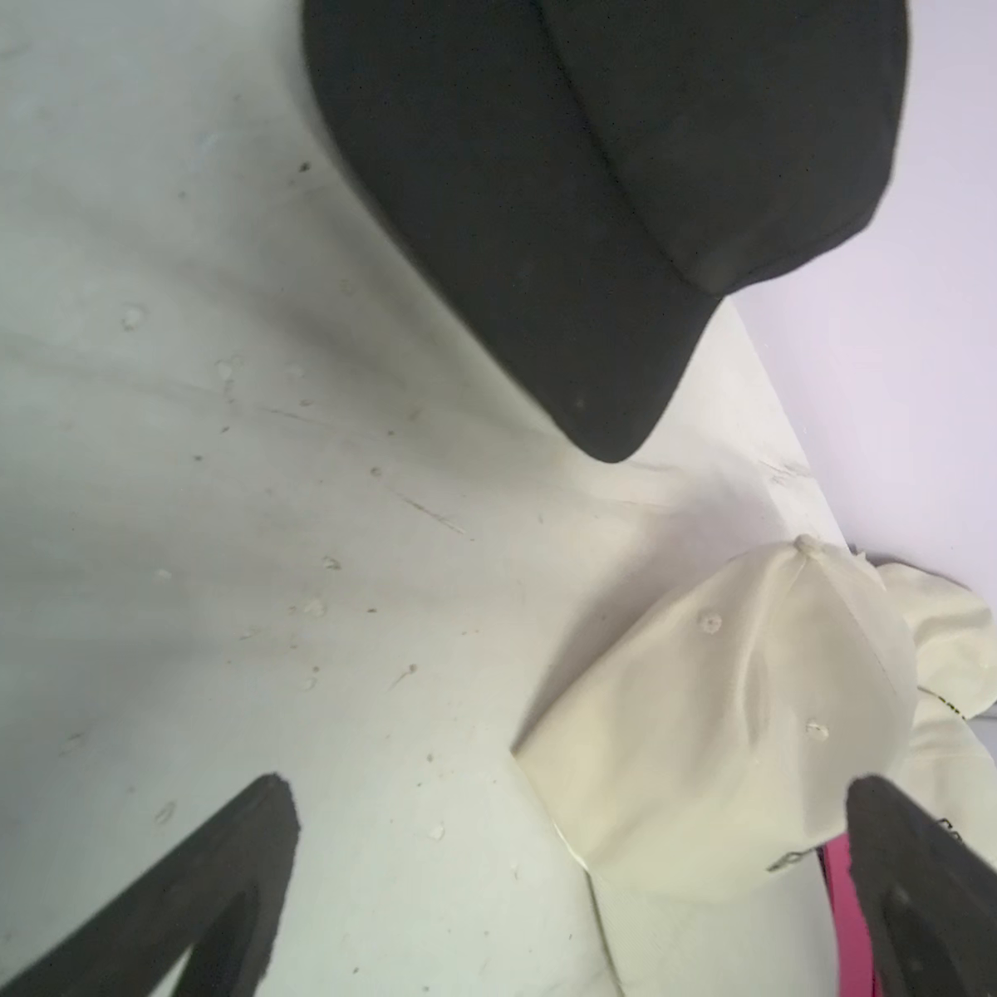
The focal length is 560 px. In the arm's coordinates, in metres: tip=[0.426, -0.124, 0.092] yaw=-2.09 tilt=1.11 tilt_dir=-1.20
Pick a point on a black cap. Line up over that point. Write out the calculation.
Black cap: pixel (603, 160)
Spot straight below the gripper: (346, 768)
Error right in the picture ≈ 0.035 m
Error up in the picture ≈ 0.169 m
Picture right, in the arm's axes = (cos(yaw), sin(yaw)) = (cos(-2.09), sin(-2.09)) = (-0.496, -0.868)
Picture up, in the arm's axes = (-sin(yaw), cos(yaw)) = (0.868, -0.496)
Move = error right * picture right + error up * picture up = 0.035 * (-0.496, -0.868) + 0.169 * (0.868, -0.496) = (0.129, -0.114) m
Goal = tip + move = (0.426, -0.124) + (0.129, -0.114) = (0.555, -0.238) m
Distance to move = sqrt(0.129^2 + (-0.114)^2) = 0.172 m
Lined up to begin with (within 0.02 m)? 0.172 >= 0.02, so no
